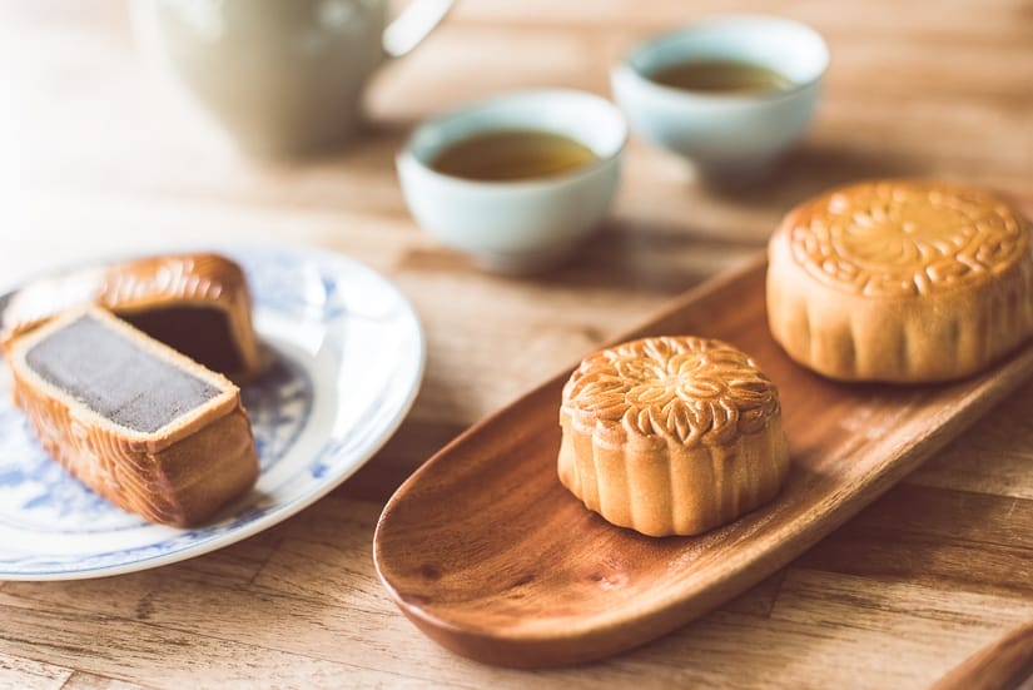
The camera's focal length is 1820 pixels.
Range to the surface at (620, 517)?
Around 16.4 inches

Is the ceramic teacup located at (520, 203) farther from the camera than the cut mooncake half located at (133, 416), or is it the other way around?
The ceramic teacup

Given 40 inches, is the mooncake with floral imprint located at (671, 436) nearer the camera than that? Answer yes or no.
Yes

Depth of the surface at (401, 254) from the viewer?
Around 22.0 inches

Using depth, how far is the ceramic teacup located at (520, 203) from the cut mooncake half located at (133, 416)?
Around 5.3 inches

Would the surface at (611, 21) be more than 60 inches from the camera in this shot? Answer yes or no.
No

How much distance separates the camera from the surface at (964, 353)?
Around 17.3 inches

